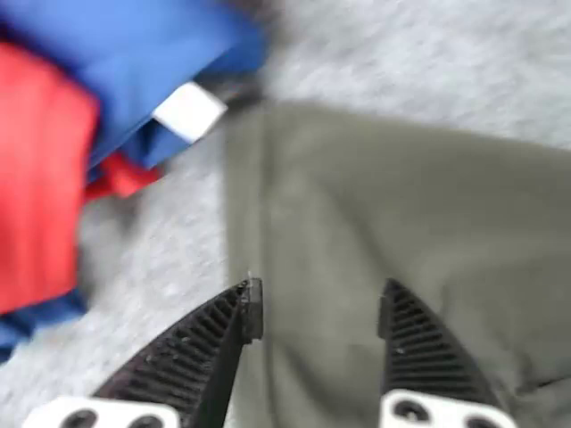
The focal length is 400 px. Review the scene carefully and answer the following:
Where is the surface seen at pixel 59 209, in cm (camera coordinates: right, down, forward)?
(-7.1, 0.0, 13.4)

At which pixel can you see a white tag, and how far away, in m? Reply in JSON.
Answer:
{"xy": [188, 111], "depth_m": 0.129}

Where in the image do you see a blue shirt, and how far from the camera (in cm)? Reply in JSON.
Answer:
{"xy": [160, 54], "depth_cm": 12.0}

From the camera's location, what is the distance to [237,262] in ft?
0.603

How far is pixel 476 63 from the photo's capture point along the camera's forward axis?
0.532ft

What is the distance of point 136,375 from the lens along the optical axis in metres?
0.084

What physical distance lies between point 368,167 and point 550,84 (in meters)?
0.080

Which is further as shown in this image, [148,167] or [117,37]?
[148,167]

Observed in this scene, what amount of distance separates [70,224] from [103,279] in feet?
0.176

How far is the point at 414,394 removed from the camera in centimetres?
7.5

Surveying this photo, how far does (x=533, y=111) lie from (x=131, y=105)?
0.156 m

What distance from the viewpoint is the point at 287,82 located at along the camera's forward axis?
0.163 metres

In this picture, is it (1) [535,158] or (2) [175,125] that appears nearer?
(2) [175,125]

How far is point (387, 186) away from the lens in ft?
0.574

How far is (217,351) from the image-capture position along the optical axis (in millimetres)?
92

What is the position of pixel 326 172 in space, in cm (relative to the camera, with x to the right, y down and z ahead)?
(2.1, -1.6, 17.3)

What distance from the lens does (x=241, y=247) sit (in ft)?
0.597

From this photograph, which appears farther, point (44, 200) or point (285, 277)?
point (285, 277)

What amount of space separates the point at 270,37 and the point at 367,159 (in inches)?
2.46
